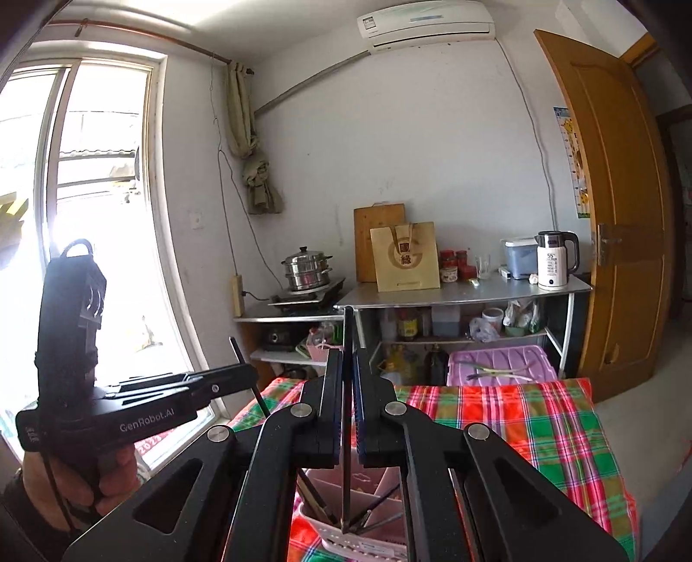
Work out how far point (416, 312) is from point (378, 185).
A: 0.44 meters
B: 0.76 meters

B: 0.76 meters

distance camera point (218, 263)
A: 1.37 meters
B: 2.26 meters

A: 1.37 meters

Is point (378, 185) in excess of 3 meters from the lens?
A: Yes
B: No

B: No

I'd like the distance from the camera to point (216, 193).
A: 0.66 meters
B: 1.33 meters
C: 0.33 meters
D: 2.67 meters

B: 1.33 meters

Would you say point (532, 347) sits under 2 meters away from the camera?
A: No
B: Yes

B: Yes

